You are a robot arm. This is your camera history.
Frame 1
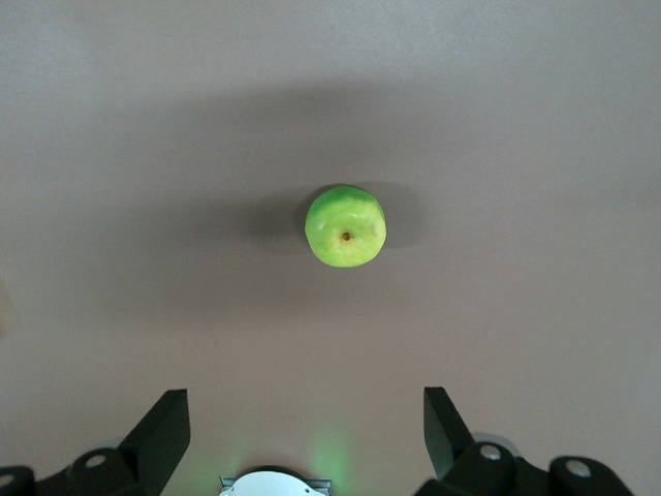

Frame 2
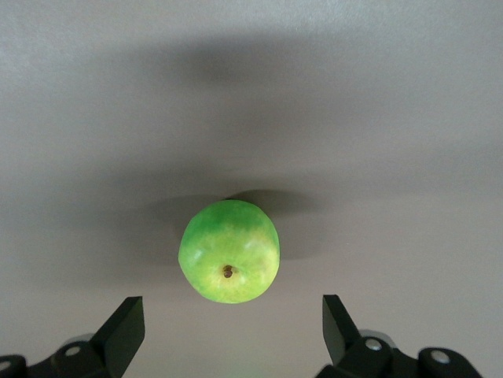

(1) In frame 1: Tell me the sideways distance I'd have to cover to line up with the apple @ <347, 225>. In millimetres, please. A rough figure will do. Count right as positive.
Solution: 27
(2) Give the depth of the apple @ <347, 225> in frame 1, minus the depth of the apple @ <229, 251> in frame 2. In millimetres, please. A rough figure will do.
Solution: 156
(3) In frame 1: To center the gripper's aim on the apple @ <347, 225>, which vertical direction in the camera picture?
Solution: up
